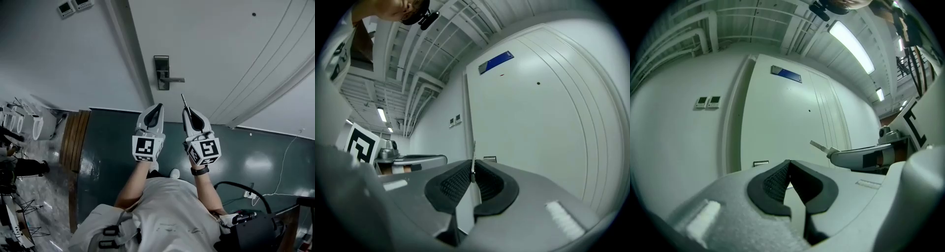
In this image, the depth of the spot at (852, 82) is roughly 54.7 in.
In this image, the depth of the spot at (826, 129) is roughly 20.3 in.
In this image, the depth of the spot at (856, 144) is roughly 25.7 in.
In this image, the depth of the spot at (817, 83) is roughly 26.9 in.
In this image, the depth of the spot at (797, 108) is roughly 18.3 in.
